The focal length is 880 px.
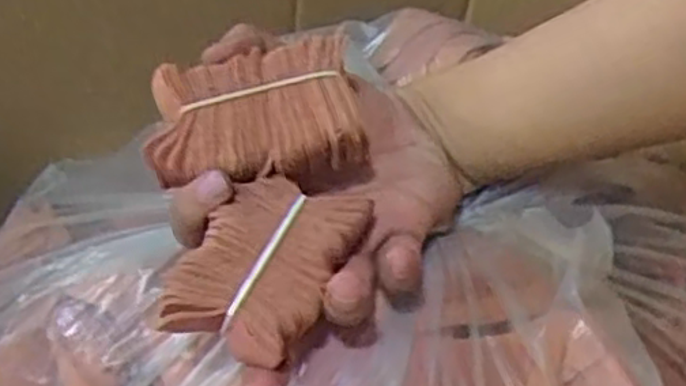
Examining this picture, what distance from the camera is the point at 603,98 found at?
0.375 meters

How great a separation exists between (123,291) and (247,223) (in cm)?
8.9

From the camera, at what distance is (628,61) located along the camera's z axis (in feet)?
1.198

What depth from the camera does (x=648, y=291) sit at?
0.393 metres

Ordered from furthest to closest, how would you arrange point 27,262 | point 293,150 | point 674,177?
1. point 674,177
2. point 27,262
3. point 293,150

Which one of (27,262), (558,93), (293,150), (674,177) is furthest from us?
(674,177)

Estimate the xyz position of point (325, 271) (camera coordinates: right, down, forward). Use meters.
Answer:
(-0.006, 0.029, 0.329)

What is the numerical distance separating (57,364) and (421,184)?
0.179m

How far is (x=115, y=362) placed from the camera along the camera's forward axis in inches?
14.58

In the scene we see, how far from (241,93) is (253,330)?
9.8 centimetres

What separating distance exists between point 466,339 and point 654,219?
0.134 meters

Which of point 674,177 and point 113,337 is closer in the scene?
point 113,337

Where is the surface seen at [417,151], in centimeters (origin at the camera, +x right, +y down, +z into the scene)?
(3.4, -1.9, 40.7)

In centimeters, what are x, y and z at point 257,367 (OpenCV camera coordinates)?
(-3.1, 6.3, 31.6)

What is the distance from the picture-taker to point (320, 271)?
328mm

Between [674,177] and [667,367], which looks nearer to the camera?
[667,367]

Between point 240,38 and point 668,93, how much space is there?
178 mm

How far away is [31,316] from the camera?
395mm

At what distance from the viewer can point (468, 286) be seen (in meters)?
0.377

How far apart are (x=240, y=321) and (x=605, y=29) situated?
19.4 cm

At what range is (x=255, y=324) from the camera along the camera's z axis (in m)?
0.313

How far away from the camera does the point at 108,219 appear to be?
45.5 cm

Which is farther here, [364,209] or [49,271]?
[49,271]
